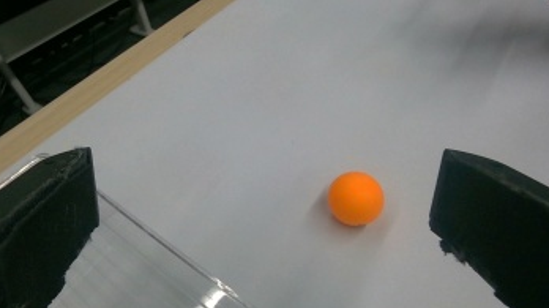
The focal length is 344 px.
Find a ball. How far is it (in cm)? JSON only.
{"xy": [355, 199], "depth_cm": 24.3}
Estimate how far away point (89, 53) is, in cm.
195.5
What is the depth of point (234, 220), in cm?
28.7
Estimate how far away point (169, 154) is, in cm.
35.1
